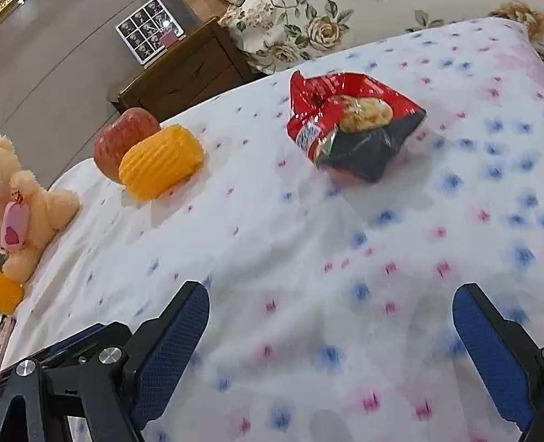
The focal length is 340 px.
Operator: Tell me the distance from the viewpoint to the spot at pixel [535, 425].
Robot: About 0.042m from the camera.
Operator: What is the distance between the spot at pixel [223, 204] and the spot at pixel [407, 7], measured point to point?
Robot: 0.768m
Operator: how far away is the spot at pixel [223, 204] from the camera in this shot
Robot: The camera is 0.255m from the spot at pixel [223, 204].
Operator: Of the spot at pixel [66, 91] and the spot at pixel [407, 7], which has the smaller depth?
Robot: Going with the spot at pixel [407, 7].
